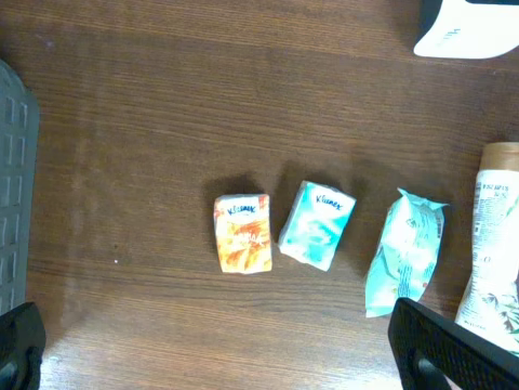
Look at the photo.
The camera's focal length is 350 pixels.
In image space, the end effector points at the white barcode scanner at [471, 28] after moving up.
Aligning the TCP with the teal tissue pack at [322, 206] requires a shift to the right.
Relative to the end effector, the orange pack at [241, 210] falls on the right.
The white barcode scanner at [471, 28] lies to the gripper's right.
With respect to the gripper tips, the lateral displacement of the teal pouch at [404, 261] is 6.8 inches to the right.
Moving straight along its axis, the tool tip reaches the level of the white barcode scanner at [471, 28] after 10.4 inches.
